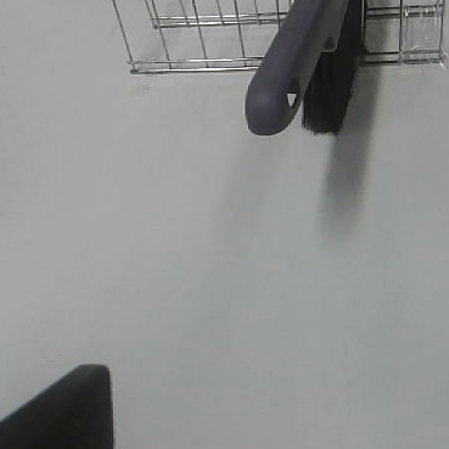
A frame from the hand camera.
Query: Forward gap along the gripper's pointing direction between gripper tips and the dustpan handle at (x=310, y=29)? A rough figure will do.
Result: 29cm
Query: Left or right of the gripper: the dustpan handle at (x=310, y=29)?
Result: right
